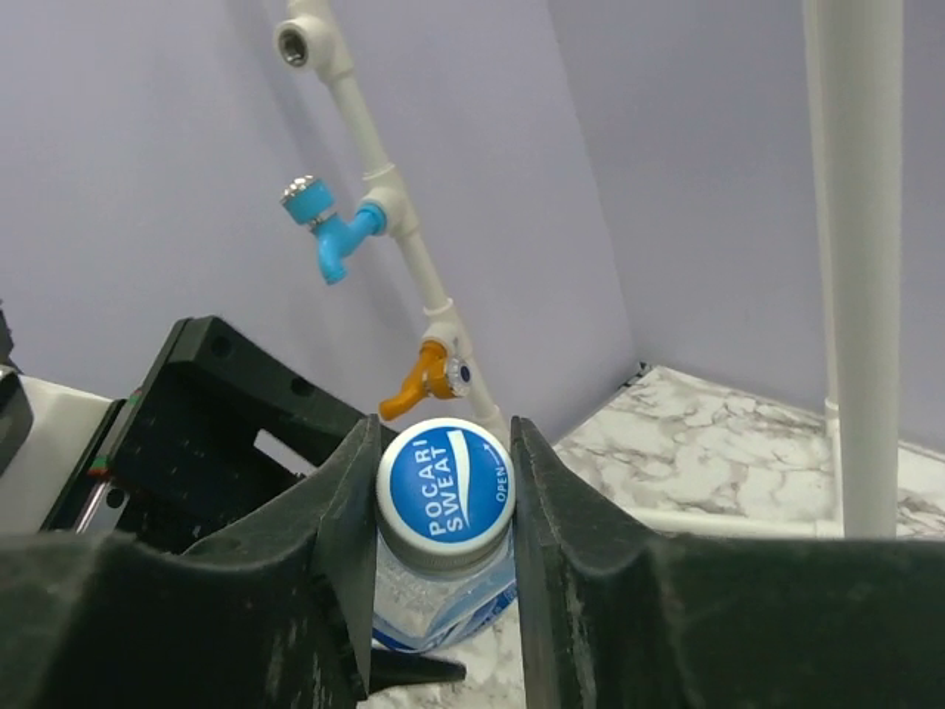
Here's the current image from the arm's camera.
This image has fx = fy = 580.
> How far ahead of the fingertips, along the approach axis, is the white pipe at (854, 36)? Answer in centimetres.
13.3 centimetres
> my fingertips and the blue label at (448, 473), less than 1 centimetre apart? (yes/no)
no
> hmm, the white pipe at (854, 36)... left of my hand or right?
right
